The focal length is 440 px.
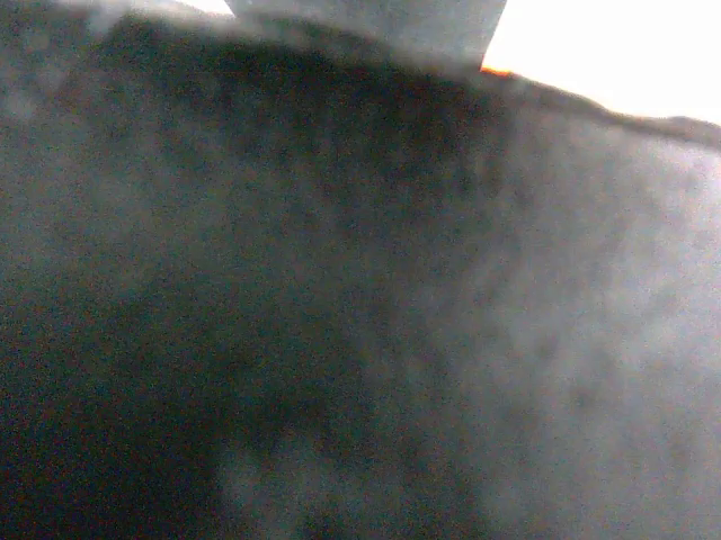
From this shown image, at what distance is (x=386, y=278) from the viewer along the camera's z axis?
0.117 feet

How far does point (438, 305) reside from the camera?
0.119ft

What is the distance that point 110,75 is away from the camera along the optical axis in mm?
34

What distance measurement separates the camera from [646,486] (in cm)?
3.3

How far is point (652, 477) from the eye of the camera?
3.3 centimetres

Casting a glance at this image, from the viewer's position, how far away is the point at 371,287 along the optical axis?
0.116 ft

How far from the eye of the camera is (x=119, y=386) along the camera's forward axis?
31 millimetres

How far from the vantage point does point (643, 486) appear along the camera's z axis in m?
0.033
